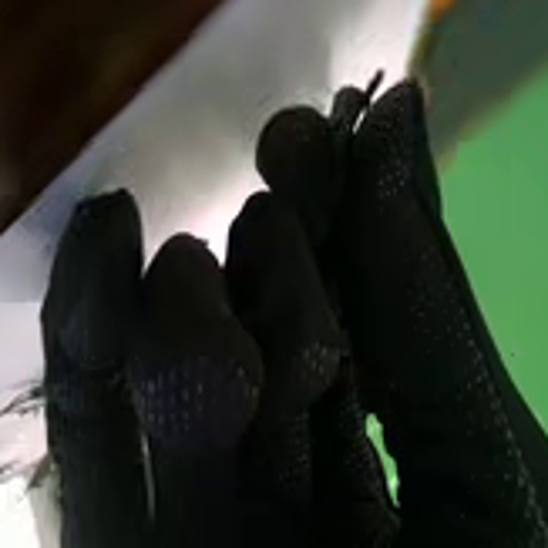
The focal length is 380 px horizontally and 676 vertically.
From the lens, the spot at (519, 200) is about 1.21 m away.
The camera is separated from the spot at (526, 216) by 1.21 m.
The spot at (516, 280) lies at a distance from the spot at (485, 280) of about 0.08 m.
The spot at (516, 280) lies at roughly 1.21 m from the camera.
